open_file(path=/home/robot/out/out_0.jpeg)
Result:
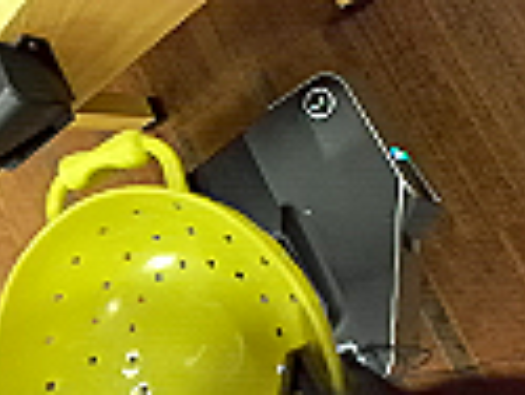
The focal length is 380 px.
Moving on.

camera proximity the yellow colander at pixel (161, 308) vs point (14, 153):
yellow colander at pixel (161, 308)
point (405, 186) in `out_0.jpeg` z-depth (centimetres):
62.5
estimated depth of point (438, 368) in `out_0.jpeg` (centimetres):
94.5
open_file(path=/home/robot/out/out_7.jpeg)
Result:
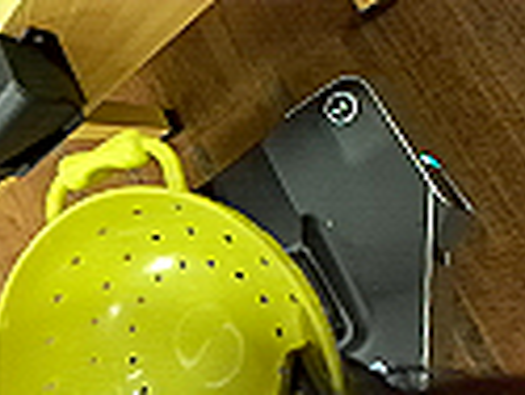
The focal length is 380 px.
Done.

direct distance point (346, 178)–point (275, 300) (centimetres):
52.8
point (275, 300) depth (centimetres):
15.2
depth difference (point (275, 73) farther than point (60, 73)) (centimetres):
71.8
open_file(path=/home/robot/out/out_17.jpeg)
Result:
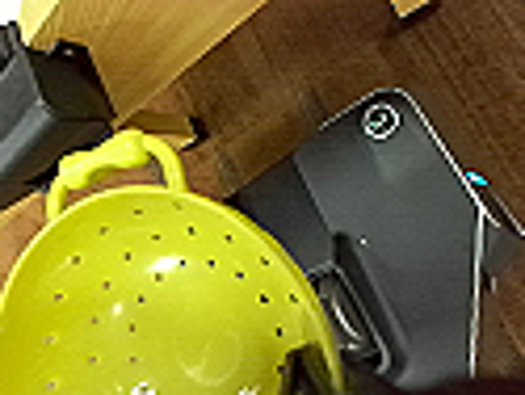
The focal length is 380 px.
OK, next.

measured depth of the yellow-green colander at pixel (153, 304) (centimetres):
15.8
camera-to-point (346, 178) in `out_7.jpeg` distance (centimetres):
65.6
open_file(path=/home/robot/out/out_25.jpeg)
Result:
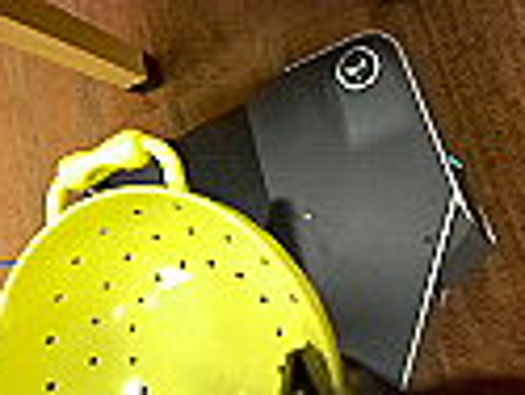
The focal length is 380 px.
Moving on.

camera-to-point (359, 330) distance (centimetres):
45.4
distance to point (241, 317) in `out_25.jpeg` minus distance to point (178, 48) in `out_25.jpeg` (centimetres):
-84.2
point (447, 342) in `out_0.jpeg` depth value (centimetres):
93.5
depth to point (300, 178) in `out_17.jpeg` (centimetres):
70.9
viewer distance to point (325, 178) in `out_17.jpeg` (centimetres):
66.9
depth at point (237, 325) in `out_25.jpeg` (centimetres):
14.7
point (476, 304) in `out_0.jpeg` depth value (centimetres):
89.3
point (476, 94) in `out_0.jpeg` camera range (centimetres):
82.3
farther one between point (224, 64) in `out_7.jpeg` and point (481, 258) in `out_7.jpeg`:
point (224, 64) in `out_7.jpeg`
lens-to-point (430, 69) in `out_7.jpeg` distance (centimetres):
83.8
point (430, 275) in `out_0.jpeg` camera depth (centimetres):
92.8
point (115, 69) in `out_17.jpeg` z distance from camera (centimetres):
30.6
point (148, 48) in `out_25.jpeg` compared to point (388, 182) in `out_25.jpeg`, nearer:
point (388, 182) in `out_25.jpeg`
